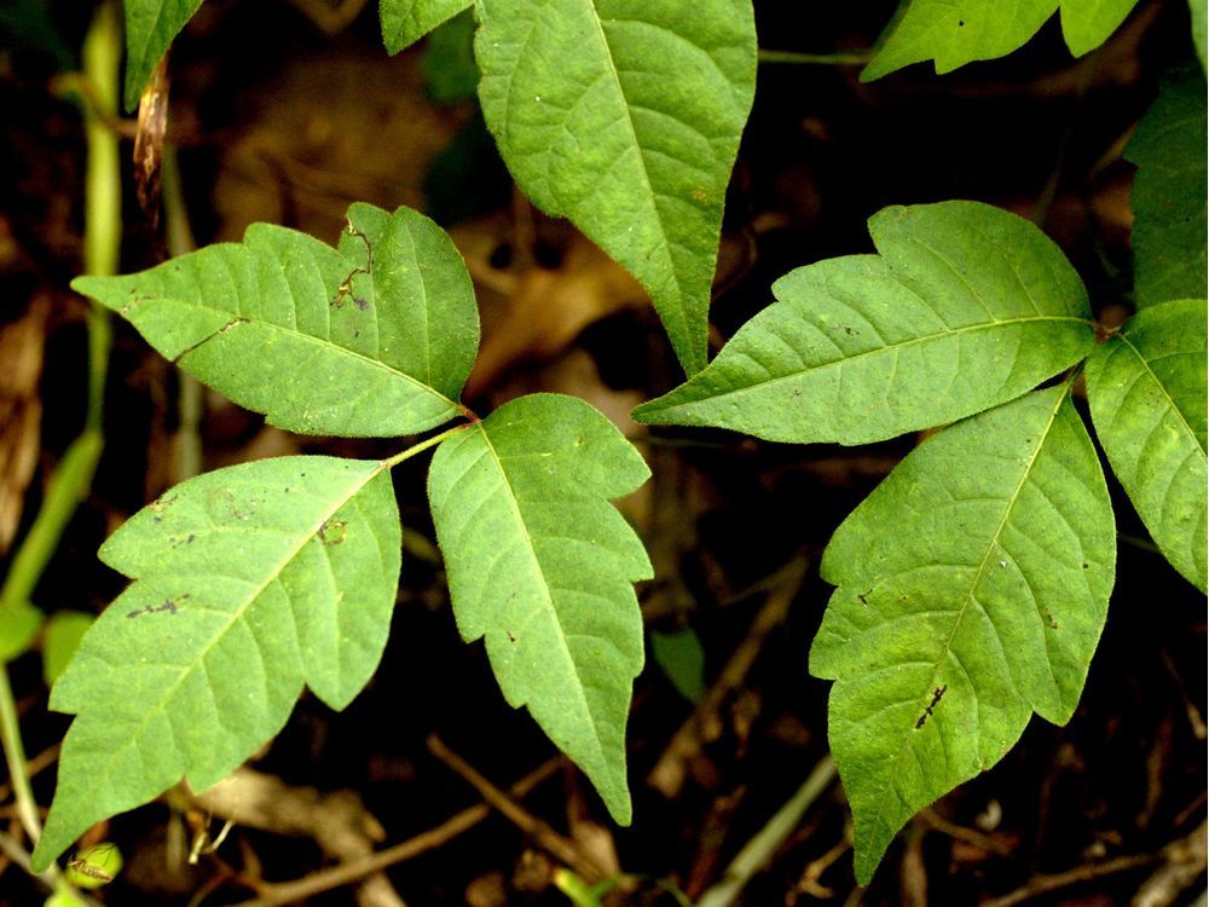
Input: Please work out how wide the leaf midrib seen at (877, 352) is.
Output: 0.1cm
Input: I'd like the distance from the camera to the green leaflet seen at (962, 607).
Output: 23.5cm
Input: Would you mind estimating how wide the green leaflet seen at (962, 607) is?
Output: 4.3cm
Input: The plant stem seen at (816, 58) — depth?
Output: 28.9cm
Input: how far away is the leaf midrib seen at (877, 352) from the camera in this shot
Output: 23.4cm
